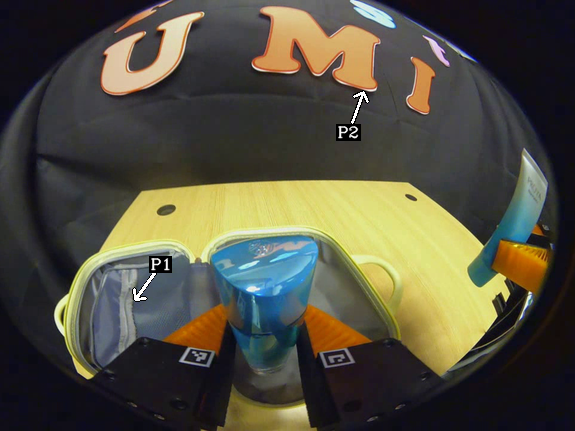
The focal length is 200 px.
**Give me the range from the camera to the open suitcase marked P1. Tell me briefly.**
Looks like 19.6 cm.

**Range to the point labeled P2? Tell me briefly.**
Maybe 45.2 cm.

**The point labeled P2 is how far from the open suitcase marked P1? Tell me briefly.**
Around 79.8 cm.

